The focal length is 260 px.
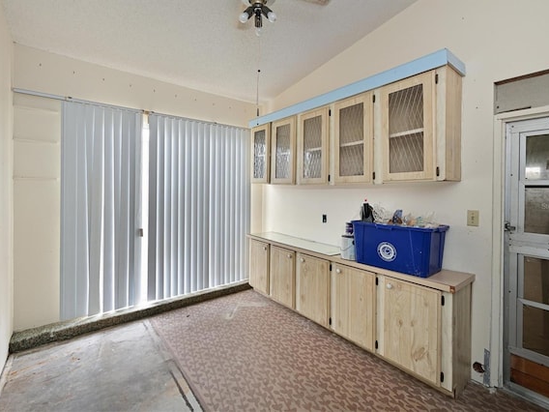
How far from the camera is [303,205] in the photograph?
11.3 ft

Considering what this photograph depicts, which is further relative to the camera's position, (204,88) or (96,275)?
(204,88)

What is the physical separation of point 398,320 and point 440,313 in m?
0.31

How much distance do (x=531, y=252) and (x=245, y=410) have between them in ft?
7.17

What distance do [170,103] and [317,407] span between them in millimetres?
3297

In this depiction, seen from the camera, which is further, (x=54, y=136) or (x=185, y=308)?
(x=185, y=308)

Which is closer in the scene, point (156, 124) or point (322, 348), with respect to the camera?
point (322, 348)

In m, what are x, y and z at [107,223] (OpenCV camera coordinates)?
(-1.76, 0.19, 2.70)

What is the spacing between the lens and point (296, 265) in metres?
2.88

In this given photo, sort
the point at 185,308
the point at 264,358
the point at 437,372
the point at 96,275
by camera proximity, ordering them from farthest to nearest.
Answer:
the point at 185,308 → the point at 96,275 → the point at 264,358 → the point at 437,372

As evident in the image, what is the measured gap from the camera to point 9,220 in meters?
2.17

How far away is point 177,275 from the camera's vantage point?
3181 mm

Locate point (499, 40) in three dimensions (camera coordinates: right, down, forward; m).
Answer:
(1.56, -1.15, 1.87)

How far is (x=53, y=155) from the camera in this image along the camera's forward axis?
7.97 ft

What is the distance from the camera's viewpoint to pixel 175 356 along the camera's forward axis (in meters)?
2.23

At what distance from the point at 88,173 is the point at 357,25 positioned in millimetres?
2979

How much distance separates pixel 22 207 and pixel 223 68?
94.6 inches

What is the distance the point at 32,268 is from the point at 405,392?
10.9 ft

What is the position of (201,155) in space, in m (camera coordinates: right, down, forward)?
(-0.94, -0.65, 3.30)

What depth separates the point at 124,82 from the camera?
2.81 m

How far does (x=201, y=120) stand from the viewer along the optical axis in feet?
11.0

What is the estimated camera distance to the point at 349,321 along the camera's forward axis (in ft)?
7.67

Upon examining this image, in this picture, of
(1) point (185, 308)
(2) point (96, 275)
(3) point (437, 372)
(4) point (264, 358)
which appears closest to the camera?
(3) point (437, 372)
